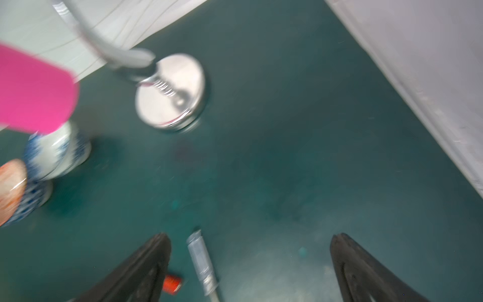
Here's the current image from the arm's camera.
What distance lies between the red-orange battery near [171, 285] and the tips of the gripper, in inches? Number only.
9.6
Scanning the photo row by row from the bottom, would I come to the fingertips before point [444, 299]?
no
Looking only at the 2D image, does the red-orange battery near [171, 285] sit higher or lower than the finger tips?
lower
